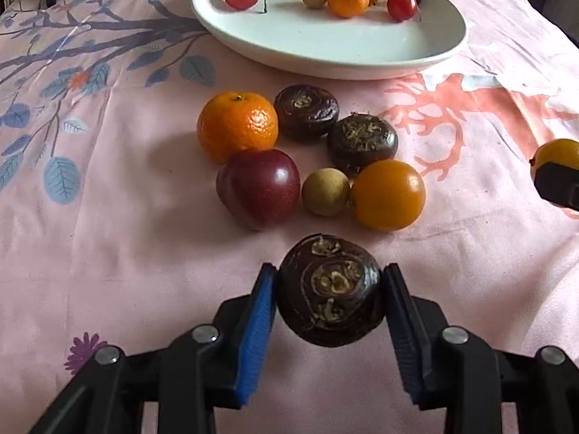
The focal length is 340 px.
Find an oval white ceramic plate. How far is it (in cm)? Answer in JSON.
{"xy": [329, 47], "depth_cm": 25.8}
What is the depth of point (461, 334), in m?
0.076
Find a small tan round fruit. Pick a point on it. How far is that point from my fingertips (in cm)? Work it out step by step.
Where the fingertips would meet: at (328, 273), depth ≈ 13.1 cm
Small tan round fruit: at (325, 192), depth ≈ 16.2 cm
Forward = object depth - fingertip depth = 16.2 - 13.1 = 3.1 cm
Right of the fingertips ≈ -0.2 cm
Down from the fingertips ≈ -3.2 cm
Total distance = √(forward² + right² + down²) = √(3.1² + (-0.2)² + (-3.2)²) = 4.5 cm
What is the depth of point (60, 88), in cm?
20.8
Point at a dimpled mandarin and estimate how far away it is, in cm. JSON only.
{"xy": [237, 124], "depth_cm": 16.4}
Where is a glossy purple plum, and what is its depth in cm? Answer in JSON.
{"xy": [259, 187], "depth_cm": 14.5}
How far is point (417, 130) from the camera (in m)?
0.224
